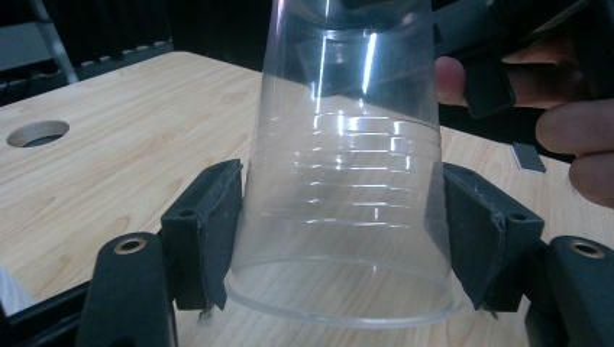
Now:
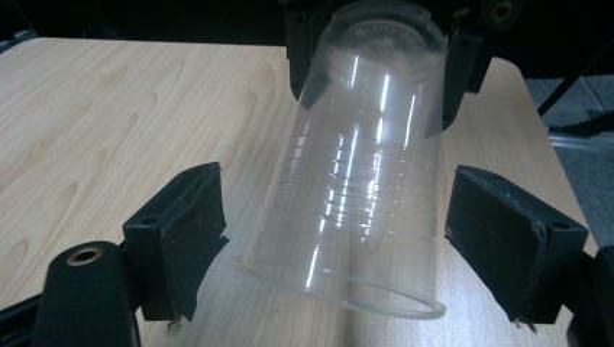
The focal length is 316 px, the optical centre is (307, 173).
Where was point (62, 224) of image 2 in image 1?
[161, 213]
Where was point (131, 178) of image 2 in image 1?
hidden
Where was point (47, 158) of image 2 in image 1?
[164, 150]
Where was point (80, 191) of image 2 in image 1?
[182, 188]
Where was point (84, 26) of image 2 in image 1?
[210, 48]
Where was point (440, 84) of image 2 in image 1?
moved
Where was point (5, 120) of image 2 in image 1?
[142, 110]
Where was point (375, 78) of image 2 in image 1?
moved
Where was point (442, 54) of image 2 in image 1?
moved
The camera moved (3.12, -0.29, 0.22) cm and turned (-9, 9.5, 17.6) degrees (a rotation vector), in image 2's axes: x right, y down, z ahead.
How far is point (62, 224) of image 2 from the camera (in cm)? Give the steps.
In image 1: (161, 213)
Lens distortion: small
Without the rotation = (161, 213) rotated by (9, -9.5, -17.6) degrees = (109, 219)
Disparity in x = 109 - 62 = 47 px
Pixels from centre = 109 - 307 = -198 px
Depth = (focal length * move right - pixels from centre * move ahead) / disparity = (316 * 3.12 - (-198) * 0.22) / 47 = (985.92 - (-43.56)) / 47 = 1029.48 / 47 = 21.9 cm
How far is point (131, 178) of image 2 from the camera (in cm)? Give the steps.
In image 1: hidden, so can't triangulate
Depth: about 23.6 cm
